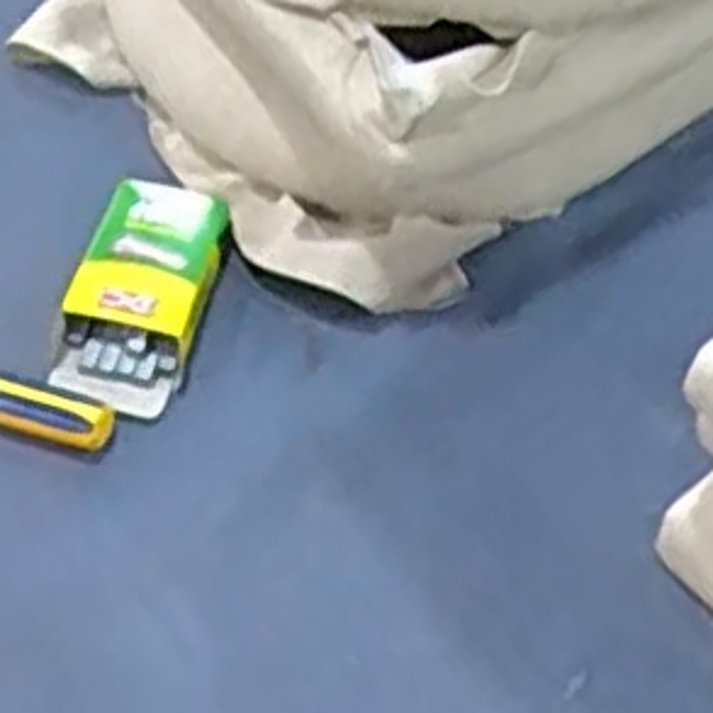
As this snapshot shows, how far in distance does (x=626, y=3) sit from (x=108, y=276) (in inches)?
14.43

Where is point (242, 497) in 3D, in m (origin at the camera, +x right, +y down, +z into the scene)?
(-0.064, 0.078, 0.840)

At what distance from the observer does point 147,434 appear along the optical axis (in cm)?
88.5

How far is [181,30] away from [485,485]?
0.410 metres

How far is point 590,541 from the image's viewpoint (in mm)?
849

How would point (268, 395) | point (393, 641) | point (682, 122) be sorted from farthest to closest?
point (682, 122) > point (268, 395) > point (393, 641)

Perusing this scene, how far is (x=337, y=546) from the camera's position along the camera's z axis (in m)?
0.828

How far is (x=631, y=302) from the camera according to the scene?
0.949 m

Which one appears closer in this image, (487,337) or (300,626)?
(300,626)

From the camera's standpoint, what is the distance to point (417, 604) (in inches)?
32.12

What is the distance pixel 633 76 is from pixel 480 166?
123mm

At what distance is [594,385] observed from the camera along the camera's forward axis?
2.980 ft

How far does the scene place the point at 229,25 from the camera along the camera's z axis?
93.9 centimetres

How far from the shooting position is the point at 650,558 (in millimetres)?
840

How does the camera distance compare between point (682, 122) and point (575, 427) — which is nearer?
point (575, 427)

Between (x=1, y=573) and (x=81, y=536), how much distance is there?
47 mm

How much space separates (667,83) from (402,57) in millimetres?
205

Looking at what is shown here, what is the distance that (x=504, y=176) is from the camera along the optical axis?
92.8cm

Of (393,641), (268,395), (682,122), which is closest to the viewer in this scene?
(393,641)

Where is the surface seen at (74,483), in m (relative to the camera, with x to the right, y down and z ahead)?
(-0.162, 0.072, 0.868)

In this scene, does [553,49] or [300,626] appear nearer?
[300,626]

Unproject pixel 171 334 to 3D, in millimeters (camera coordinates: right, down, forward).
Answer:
(-112, -14, 903)

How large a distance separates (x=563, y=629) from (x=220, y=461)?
21.2cm
